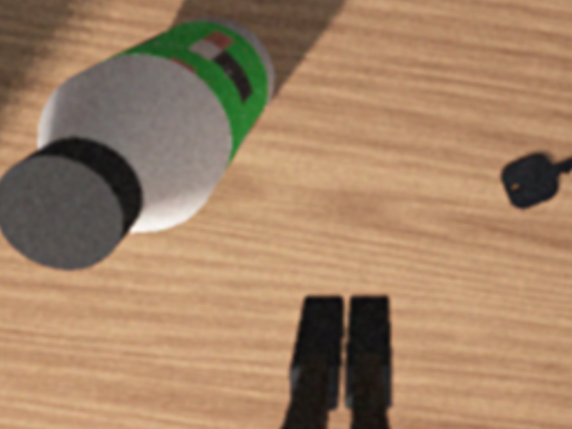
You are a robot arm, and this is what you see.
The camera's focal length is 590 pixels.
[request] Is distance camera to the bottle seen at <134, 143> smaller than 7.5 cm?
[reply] Nope.
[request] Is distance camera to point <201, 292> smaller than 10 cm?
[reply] Nope.
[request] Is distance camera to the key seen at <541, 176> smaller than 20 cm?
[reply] Nope.
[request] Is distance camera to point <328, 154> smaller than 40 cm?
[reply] Yep.
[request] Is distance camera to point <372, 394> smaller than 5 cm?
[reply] Nope.
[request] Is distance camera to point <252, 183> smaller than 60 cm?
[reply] Yep.
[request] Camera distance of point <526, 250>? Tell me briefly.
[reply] Around 29.0 cm.
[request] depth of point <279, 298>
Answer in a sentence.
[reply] I'd say 32.3 cm.
